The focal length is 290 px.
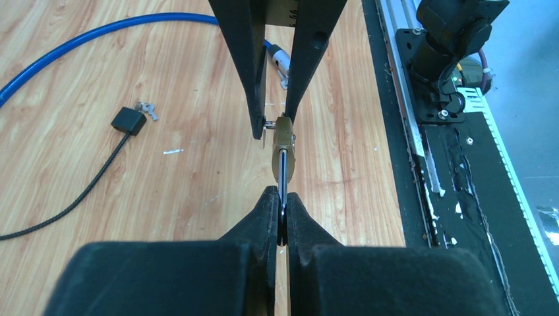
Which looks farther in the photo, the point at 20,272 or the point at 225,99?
the point at 225,99

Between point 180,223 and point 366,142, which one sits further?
point 366,142

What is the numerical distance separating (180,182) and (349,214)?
0.217 m

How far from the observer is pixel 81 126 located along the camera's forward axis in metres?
0.395

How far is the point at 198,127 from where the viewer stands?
0.401 m

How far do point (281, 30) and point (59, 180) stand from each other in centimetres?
40.4

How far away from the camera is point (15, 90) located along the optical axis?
0.418m

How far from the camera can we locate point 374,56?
0.490 metres

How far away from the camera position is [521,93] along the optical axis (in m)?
0.447

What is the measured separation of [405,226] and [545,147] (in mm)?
242

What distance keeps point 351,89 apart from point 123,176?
0.346 metres

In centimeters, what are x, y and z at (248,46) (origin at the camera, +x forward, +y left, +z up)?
(14.3, 1.8, 5.8)

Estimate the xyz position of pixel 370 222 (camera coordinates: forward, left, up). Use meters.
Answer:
(0.345, -0.105, -0.075)

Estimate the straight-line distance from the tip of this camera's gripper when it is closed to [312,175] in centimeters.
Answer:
22.6

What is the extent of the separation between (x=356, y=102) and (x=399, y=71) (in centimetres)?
9.7

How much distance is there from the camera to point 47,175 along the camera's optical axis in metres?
0.360

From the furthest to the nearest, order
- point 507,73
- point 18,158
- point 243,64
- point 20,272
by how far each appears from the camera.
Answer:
point 507,73 → point 18,158 → point 20,272 → point 243,64

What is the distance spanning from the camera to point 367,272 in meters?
0.032

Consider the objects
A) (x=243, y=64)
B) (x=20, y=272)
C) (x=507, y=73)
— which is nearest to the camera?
(x=243, y=64)

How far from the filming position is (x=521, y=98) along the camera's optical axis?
1.452 ft

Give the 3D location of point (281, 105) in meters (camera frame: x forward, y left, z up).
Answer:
(0.424, 0.005, 0.083)

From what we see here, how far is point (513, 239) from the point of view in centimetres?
33.8

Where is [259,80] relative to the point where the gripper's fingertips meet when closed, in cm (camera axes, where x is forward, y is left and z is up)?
(1.2, 1.4, 6.4)

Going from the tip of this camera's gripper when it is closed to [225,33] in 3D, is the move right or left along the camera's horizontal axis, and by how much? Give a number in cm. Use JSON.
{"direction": "left", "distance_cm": 2.8}

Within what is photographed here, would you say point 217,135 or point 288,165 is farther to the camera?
point 217,135

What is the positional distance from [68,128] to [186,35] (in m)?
0.236

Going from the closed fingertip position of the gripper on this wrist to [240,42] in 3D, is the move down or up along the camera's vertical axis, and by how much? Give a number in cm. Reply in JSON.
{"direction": "up", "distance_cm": 7.8}
